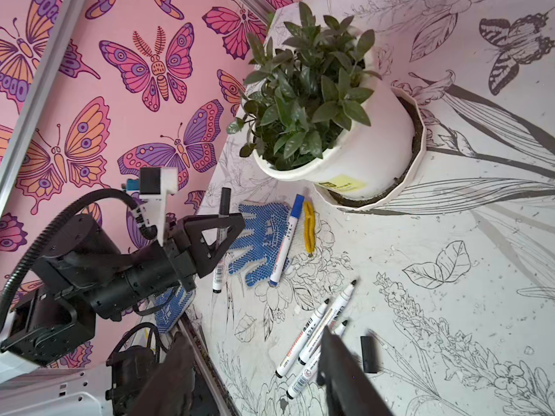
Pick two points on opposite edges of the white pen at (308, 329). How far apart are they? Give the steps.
Physical size ≈ 13.3 cm
Edges: (277, 376), (329, 298)
Size in the image = √((329 - 277)² + (376 - 298)²) = 94 px
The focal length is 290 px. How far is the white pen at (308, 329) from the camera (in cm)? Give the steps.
Depth = focal length · physical size / size in the image = 290 · 13.3 / 94 = 41.0 cm
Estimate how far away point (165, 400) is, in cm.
6.8
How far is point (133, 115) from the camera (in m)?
0.676
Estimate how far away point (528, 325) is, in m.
0.239
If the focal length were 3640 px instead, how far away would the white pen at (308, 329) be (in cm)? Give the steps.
Depth = focal length · physical size / size in the image = 3640 · 13.3 / 94 = 515.0 cm
